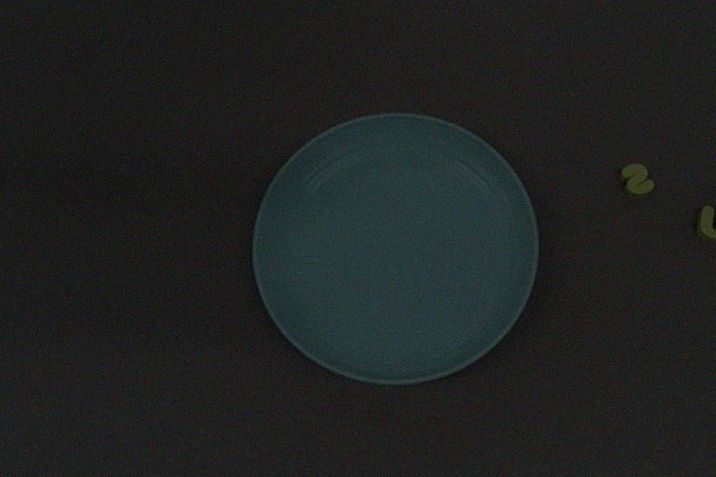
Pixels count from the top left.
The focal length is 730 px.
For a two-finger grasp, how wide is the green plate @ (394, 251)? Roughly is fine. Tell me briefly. The green plate @ (394, 251): about 198 mm.
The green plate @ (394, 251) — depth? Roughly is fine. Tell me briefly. Around 526 mm.
